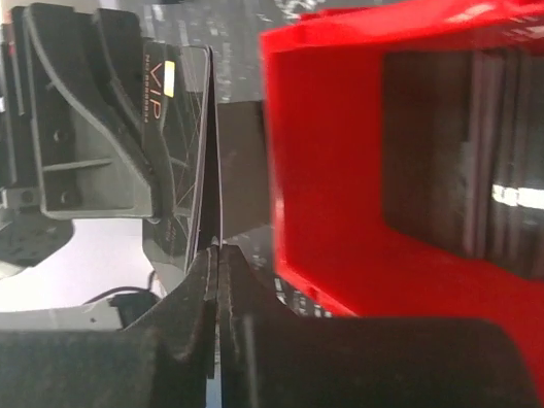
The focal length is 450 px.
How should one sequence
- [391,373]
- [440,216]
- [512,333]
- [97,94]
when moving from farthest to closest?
[440,216], [97,94], [512,333], [391,373]

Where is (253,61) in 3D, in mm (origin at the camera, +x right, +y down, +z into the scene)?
(-16, -120, 373)

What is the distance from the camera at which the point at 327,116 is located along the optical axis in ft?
0.705

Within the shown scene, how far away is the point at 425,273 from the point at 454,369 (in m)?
0.180

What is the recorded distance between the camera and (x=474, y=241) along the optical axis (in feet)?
0.659

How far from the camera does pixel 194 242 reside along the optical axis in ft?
0.476

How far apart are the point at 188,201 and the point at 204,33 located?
35.5 centimetres

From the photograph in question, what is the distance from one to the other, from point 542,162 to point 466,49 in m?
0.052

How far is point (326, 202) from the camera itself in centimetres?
22.6

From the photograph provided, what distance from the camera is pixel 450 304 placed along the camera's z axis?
182mm

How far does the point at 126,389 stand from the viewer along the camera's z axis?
0.099 feet

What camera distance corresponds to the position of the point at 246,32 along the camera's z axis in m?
0.375

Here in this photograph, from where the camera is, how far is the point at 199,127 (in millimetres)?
139

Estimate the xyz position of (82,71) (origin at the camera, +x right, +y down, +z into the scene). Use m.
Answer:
(-0.085, -0.059, 0.191)

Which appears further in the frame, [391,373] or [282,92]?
[282,92]

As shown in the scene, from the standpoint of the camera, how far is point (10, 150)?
20.9 centimetres

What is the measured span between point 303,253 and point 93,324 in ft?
1.391

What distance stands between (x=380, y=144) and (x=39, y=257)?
27.2cm

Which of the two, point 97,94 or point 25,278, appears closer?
point 97,94

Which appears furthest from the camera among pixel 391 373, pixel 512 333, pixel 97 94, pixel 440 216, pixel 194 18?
pixel 194 18

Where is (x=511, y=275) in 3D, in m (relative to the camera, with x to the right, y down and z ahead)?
(0.097, 0.029, 0.193)

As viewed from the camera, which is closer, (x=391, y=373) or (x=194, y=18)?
(x=391, y=373)

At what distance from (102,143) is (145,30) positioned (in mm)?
538
